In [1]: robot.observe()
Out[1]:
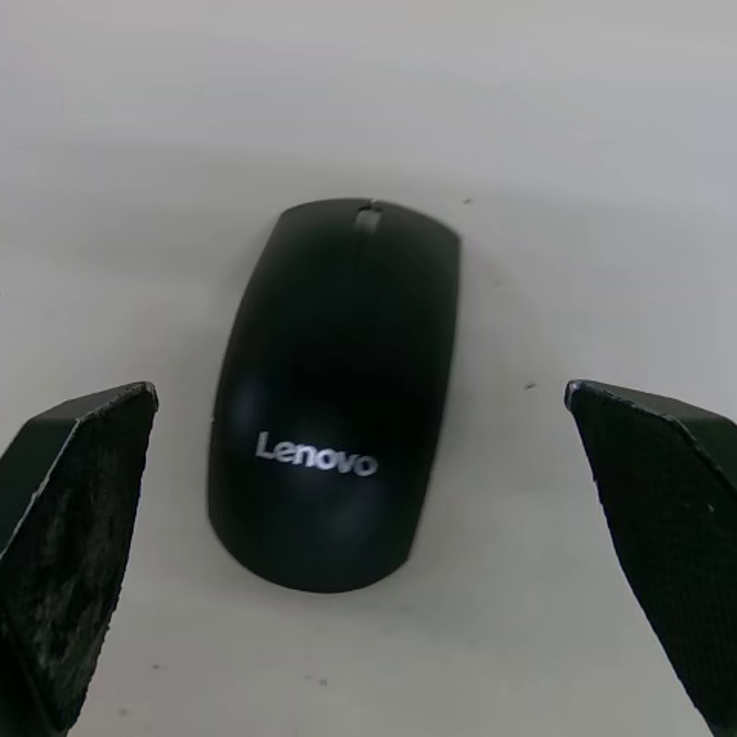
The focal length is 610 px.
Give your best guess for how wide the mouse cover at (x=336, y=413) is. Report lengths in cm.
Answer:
5.3 cm
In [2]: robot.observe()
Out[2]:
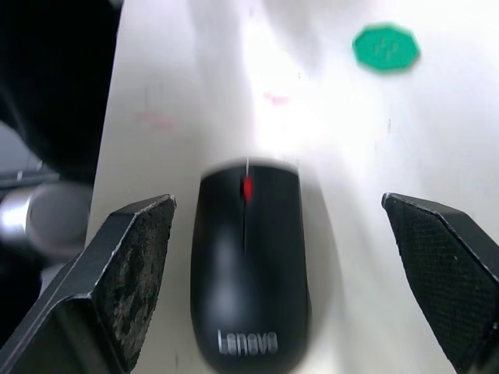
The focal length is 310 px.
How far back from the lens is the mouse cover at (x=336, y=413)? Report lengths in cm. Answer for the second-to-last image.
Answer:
13.1 cm
